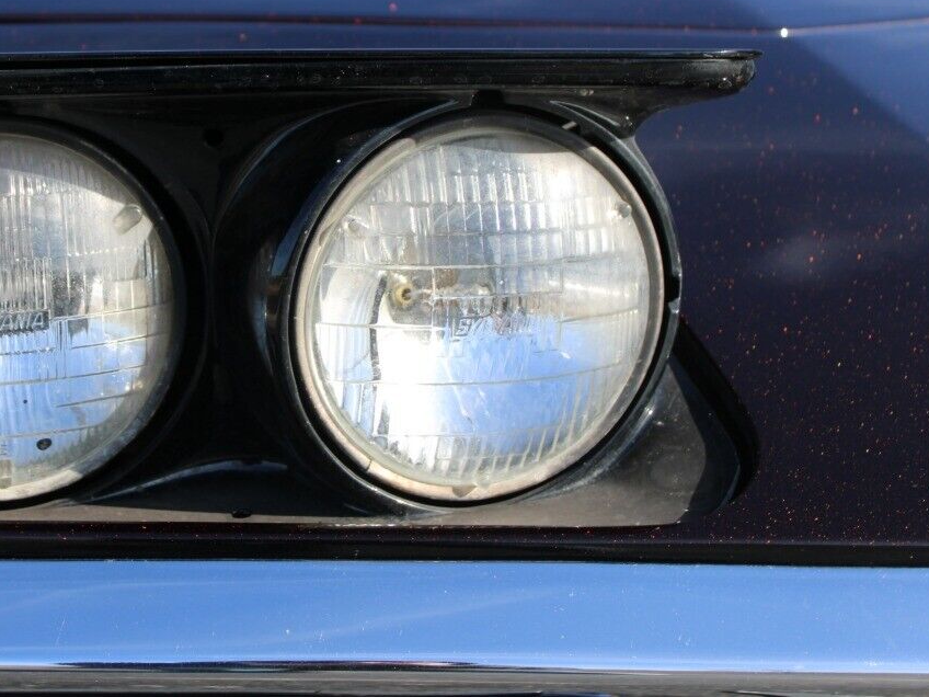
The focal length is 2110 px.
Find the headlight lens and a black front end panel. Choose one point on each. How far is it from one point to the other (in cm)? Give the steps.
Headlight lens: at (477, 308), depth ≈ 76.8 cm
Black front end panel: at (228, 270), depth ≈ 78.3 cm
Difference in the image plane ≈ 9.2 cm
Depth difference = 78.3 − 76.8 = 1.5 cm
Total distance = √(difference in the image plane² + depth difference²) = √(9.2² + 1.5²) = 9.3 cm
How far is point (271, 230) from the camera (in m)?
0.766
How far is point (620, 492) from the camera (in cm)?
81.4
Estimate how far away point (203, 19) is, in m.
0.843
